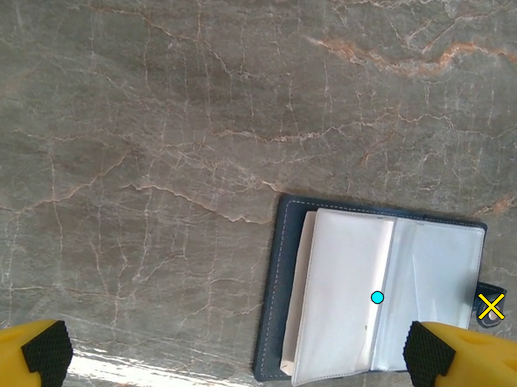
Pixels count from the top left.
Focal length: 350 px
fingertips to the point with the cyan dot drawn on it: 5 inches.
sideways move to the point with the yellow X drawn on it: 6 inches right.
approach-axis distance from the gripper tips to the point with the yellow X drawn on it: 4 inches.
